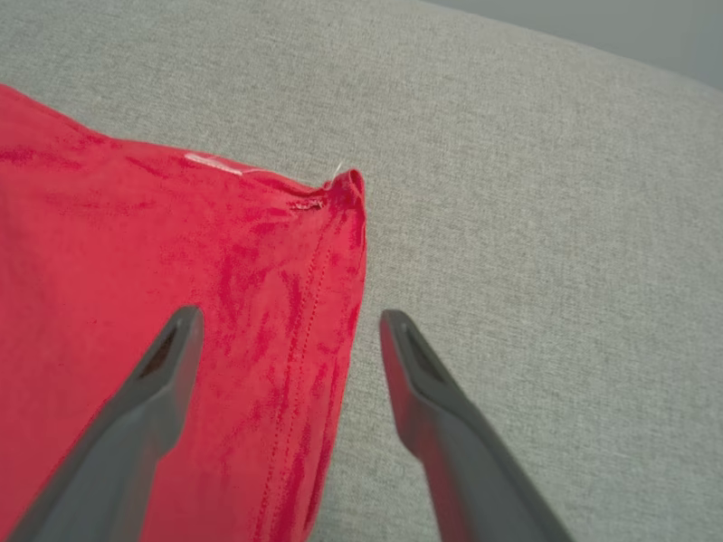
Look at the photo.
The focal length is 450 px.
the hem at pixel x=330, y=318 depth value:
6.7 in
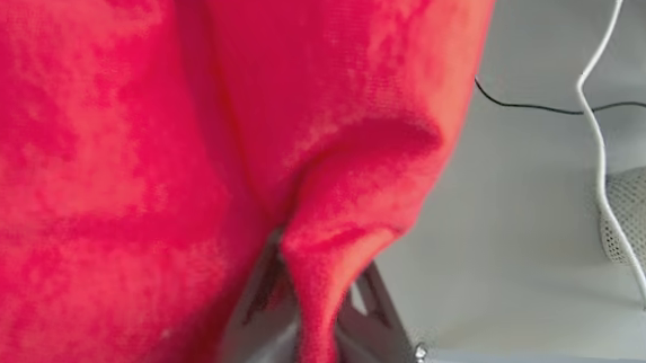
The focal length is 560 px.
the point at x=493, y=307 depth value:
45.7 in
